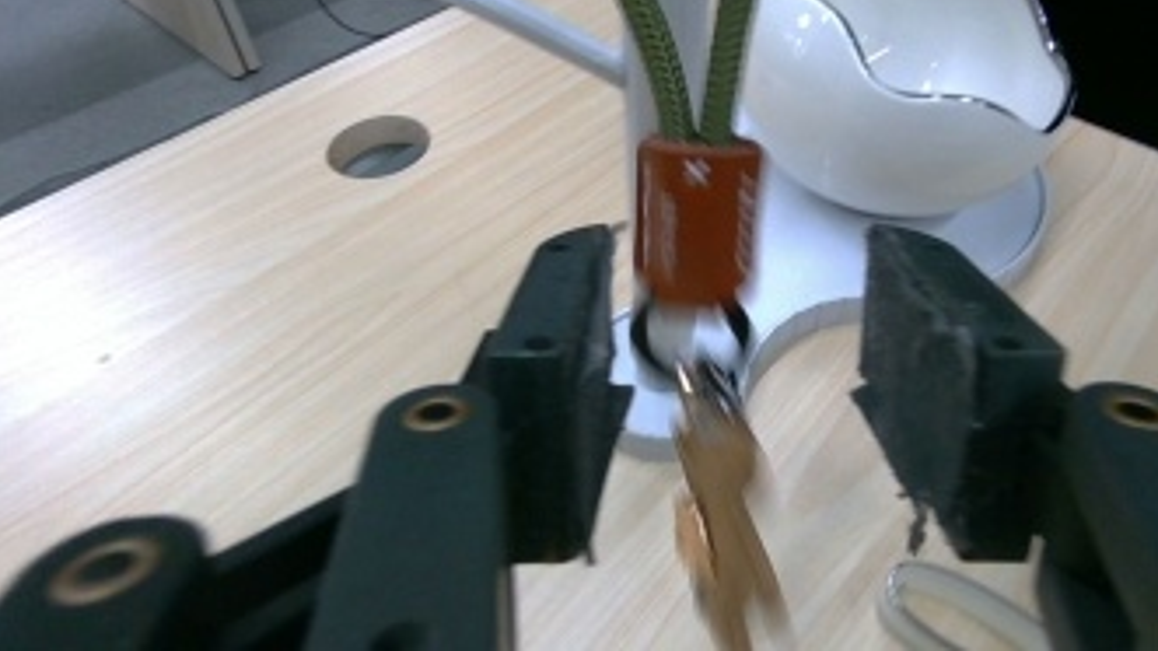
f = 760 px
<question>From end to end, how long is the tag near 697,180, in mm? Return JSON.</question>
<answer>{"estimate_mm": 30}</answer>
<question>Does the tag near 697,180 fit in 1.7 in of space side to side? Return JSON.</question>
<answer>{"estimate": true}</answer>
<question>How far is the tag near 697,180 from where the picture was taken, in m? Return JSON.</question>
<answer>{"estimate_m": 0.139}</answer>
